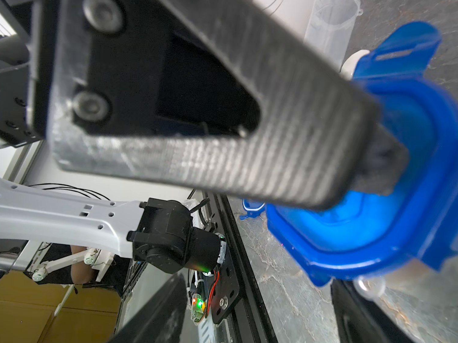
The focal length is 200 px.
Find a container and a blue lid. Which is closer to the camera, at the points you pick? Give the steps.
Container: at (337, 10), depth ~ 35.9 cm
Blue lid: at (347, 245), depth ~ 7.2 cm
Comparison: 7.2 < 35.9
Closer: blue lid
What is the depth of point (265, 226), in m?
0.325
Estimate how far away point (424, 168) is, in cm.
6.2
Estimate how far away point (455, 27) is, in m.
0.230
